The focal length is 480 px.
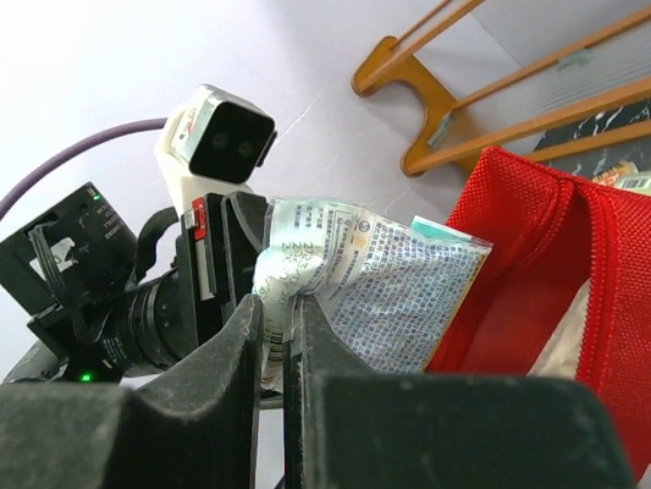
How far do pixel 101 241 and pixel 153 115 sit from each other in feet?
1.371

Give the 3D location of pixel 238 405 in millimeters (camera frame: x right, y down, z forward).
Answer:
(-13, 24, 71)

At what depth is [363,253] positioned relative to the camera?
14.0cm

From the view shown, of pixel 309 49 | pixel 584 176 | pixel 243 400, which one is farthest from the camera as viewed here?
pixel 309 49

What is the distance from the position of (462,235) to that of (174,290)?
153 millimetres

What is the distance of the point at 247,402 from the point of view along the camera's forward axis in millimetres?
84

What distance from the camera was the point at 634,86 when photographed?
0.410 metres

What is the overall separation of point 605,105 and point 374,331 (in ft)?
1.266

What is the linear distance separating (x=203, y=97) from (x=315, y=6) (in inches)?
20.69

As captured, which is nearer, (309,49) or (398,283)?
(398,283)

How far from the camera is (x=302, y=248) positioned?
135mm

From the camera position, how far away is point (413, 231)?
0.474 feet

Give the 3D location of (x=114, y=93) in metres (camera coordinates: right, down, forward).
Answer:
(-0.271, -0.194, 0.604)

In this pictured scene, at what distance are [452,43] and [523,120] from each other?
0.254 metres

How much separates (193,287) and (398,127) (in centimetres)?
58.5

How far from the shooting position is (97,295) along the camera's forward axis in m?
0.257

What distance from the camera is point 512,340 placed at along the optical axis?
0.171 m

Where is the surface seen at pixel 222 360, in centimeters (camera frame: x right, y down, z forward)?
(-1.9, 2.2, 8.9)

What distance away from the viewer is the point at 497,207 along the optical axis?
0.149 meters

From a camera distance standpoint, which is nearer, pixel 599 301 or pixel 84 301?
pixel 599 301

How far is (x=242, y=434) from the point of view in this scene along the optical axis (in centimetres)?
7.6

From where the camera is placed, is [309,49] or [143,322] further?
[309,49]

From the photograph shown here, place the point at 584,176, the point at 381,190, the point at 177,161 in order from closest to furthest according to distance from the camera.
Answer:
the point at 177,161 < the point at 584,176 < the point at 381,190
